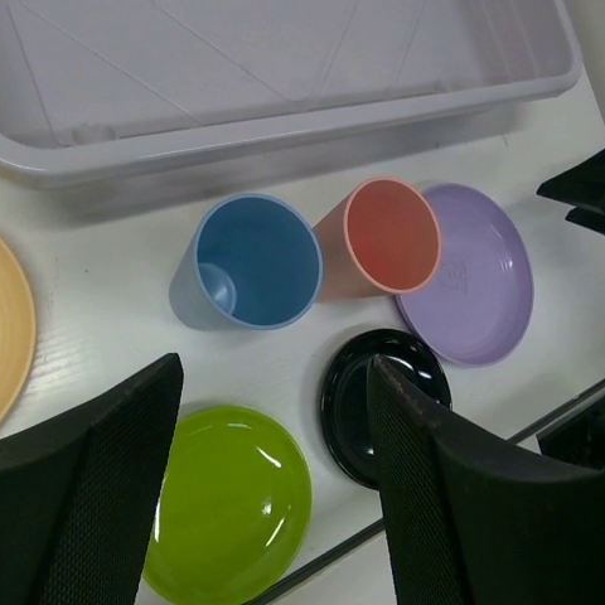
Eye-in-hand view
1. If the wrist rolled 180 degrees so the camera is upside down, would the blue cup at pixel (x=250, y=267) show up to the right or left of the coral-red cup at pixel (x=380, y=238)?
Right
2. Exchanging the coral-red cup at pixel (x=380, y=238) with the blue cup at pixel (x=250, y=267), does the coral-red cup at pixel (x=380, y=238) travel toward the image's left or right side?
Left
